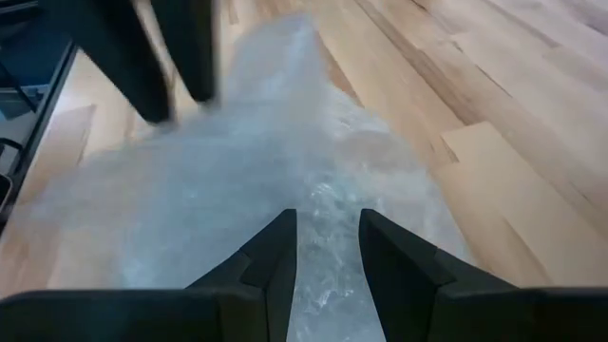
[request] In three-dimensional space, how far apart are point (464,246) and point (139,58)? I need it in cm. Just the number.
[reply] 20.0
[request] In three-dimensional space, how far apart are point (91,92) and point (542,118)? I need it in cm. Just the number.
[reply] 45.7
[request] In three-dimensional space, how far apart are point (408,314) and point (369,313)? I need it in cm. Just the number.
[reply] 11.6
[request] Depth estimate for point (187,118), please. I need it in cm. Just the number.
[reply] 30.1
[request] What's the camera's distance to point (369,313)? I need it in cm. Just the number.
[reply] 17.4
